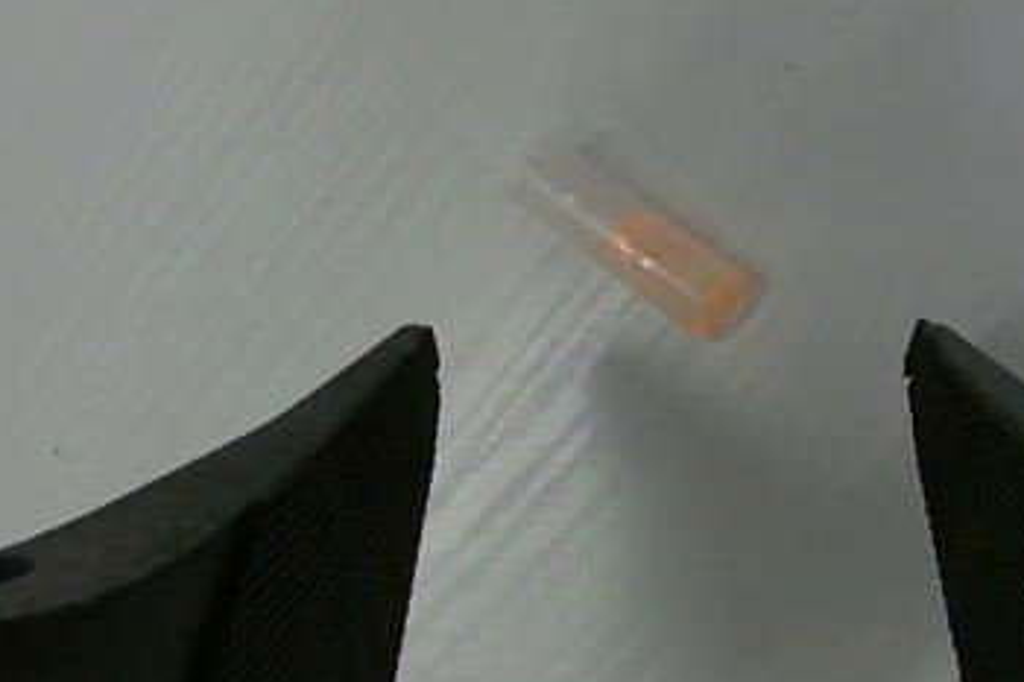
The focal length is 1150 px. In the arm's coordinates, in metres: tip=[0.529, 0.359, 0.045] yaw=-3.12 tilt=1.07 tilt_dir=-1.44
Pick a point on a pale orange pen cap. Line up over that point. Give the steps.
Pale orange pen cap: at (633, 244)
Where the gripper would land: (712, 375)
Gap right in the image ≈ -0.013 m
Gap up in the image ≈ 0.021 m
Image right, in the arm's axes = (cos(yaw), sin(yaw)) = (cos(-3.12), sin(-3.12)) = (-1.000, -0.022)
Image up, in the arm's axes = (-sin(yaw), cos(yaw)) = (0.022, -1.000)
Move = gap right · image right + gap up · image up = -0.013 · (-1.000, -0.022) + 0.021 · (0.022, -1.000) = (0.013, -0.021) m
New position = tip + move = (0.529, 0.359) + (0.013, -0.021) = (0.542, 0.338) m
Distance to move = √(0.013² + (-0.021)²) = 0.025 m
Lined up before the move (within 0.02 m)? 0.025 ≥ 0.02, so no
